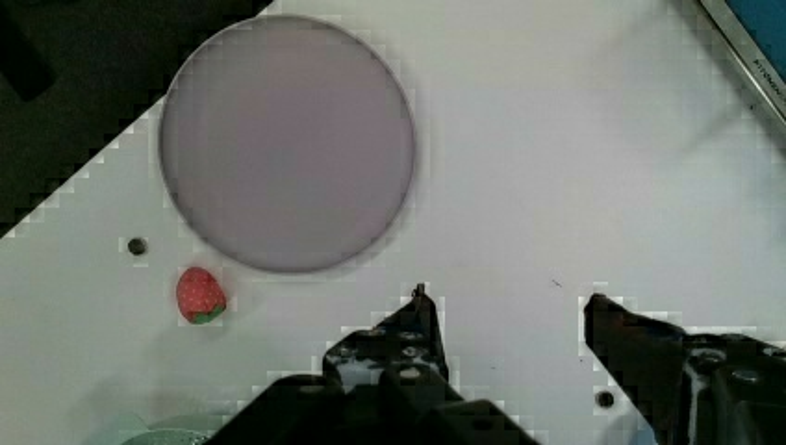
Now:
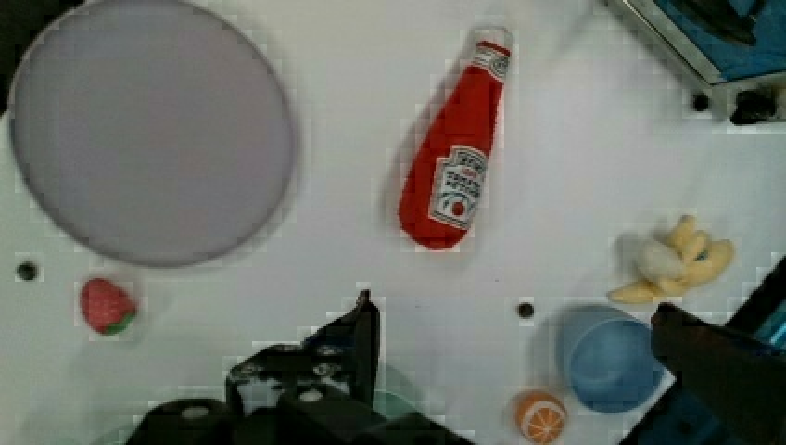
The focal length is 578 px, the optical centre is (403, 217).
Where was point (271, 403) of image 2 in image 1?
on the gripper
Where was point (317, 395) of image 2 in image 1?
on the gripper
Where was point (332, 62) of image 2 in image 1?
out of view
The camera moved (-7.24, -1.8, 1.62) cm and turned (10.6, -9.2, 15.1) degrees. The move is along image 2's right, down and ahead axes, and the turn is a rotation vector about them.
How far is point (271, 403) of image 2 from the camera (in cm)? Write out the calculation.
Same point in image 1: it moves with the camera, so can't triangulate
Depth ≈ 10.8 cm
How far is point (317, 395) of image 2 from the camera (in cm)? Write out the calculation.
Same point in image 1: it moves with the camera, so can't triangulate
Depth ≈ 10.3 cm
